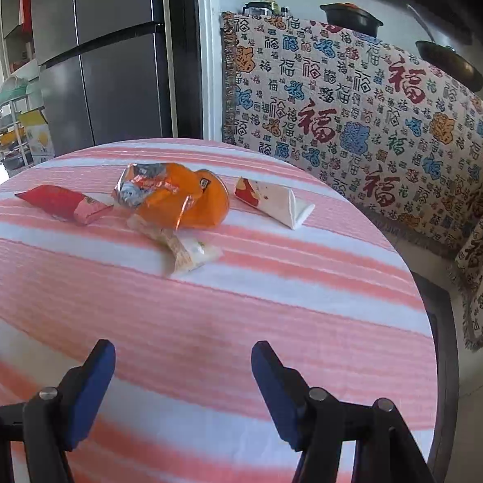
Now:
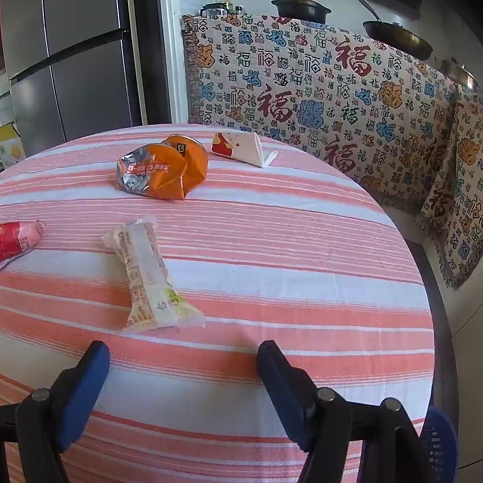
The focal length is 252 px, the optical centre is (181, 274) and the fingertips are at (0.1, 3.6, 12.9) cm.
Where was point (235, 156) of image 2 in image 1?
[261, 208]
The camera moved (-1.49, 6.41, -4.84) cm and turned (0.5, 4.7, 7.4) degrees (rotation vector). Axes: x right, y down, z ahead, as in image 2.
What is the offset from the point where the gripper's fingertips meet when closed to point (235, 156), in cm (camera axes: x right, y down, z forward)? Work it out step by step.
Same point in image 1: (261, 208)
Lens distortion: too large to triangulate
Depth by eye: about 26.7 cm
Right of the camera: about 6.3 cm
Down from the camera: about -13.9 cm
From the fingertips = (right, down, depth) - fingertips = (6.3, -13.9, 26.7) - (0.1, 3.6, 12.9) = (6.2, -17.5, 13.8) cm
Between the fingers? no
